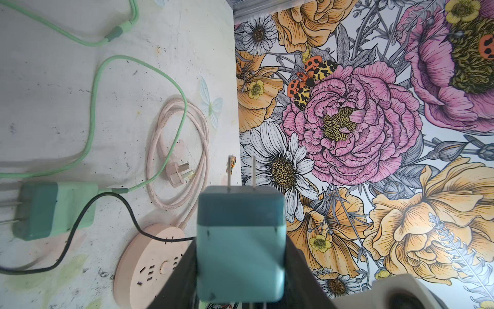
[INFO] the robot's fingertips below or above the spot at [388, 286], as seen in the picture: above
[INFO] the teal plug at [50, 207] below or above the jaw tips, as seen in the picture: above
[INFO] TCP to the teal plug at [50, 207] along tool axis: 4.6 cm
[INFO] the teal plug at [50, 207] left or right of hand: left
